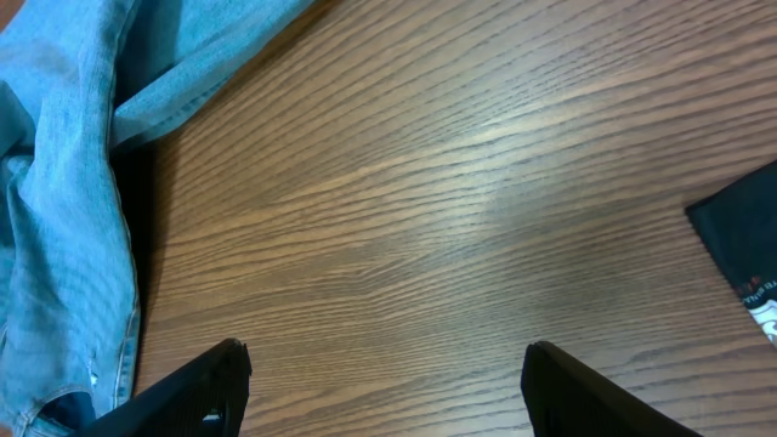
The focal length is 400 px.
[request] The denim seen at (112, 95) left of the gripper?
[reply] Yes.
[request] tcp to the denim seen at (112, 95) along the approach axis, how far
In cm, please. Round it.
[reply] 24 centimeters.
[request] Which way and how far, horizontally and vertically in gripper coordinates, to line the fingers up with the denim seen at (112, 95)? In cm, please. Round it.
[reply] 21 centimeters to the left, then 3 centimeters up.
